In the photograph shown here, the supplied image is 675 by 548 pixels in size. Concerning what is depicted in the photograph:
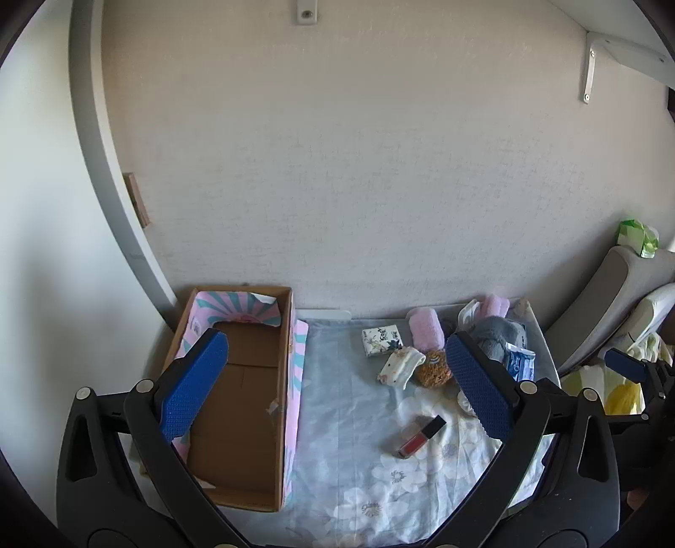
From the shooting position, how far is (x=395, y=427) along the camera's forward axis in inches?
13.68

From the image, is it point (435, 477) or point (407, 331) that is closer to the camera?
point (435, 477)

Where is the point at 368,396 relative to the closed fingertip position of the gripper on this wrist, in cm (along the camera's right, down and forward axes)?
(5.2, 15.3, 25.3)

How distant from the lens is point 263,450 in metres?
0.32

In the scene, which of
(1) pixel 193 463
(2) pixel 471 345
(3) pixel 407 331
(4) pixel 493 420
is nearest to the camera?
(4) pixel 493 420

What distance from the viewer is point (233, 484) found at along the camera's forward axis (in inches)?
10.59

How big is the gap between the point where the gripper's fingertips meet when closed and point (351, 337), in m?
0.34

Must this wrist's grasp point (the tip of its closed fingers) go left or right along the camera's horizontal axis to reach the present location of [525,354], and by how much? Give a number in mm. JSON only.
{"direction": "right", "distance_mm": 342}

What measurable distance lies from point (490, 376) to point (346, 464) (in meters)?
0.34

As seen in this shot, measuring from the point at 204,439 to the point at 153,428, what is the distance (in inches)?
14.57

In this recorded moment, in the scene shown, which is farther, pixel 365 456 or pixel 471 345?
pixel 365 456

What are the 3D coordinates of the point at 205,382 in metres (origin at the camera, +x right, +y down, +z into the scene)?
(-0.050, 0.040, 0.085)

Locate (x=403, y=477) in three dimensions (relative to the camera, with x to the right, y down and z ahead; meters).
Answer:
(0.099, 0.292, 0.289)

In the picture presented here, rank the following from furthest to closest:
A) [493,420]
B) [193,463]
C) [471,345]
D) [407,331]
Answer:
[407,331] → [193,463] → [471,345] → [493,420]

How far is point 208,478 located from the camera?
268 mm

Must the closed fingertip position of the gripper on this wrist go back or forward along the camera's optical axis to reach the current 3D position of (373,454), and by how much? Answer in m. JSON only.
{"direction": "forward", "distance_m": 0.188}

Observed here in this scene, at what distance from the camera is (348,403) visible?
37.6cm

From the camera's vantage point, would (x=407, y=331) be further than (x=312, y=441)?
Yes

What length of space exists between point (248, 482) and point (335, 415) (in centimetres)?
17.7

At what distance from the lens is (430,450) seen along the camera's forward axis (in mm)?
317

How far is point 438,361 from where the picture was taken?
398mm

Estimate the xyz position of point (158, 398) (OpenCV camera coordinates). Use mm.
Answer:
(-56, 38, 61)

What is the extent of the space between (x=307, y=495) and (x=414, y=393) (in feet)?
0.77

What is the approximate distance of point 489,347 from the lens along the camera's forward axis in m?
0.39

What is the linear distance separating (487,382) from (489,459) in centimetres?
42.5

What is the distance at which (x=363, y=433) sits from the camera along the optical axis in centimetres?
34.2

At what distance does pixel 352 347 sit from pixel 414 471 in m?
0.24
